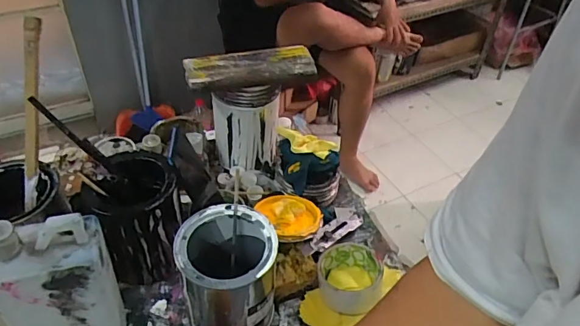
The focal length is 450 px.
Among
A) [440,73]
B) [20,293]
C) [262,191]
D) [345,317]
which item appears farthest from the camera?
[440,73]

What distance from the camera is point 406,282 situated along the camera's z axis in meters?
0.376

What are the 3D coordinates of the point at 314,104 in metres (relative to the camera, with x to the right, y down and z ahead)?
(0.117, -0.276, 2.139)

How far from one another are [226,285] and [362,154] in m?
1.732

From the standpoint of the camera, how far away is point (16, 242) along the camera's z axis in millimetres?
396

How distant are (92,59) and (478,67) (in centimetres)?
208.6

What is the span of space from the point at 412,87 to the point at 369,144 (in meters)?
0.455

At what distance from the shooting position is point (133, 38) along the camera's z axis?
202.3 cm

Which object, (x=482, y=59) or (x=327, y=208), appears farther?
(x=482, y=59)

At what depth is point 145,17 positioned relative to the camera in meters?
2.216

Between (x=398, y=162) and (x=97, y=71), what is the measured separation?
4.764 feet

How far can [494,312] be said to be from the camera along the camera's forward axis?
32.8 centimetres

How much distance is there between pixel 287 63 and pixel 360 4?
153.3 centimetres

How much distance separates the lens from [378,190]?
1.907 metres

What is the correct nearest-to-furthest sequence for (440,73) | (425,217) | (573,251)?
(573,251) < (425,217) < (440,73)

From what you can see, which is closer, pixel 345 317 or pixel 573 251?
pixel 573 251

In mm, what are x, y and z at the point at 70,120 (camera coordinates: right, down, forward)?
(-1113, -215, 2287)

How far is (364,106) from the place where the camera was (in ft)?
5.927

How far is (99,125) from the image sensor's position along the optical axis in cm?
226.6

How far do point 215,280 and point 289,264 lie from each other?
6.70 inches

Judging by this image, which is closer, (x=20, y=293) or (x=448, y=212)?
(x=448, y=212)

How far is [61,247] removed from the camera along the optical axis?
41.2cm

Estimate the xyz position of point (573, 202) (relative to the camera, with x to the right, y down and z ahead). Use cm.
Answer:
(13.1, 1.8, 20.8)
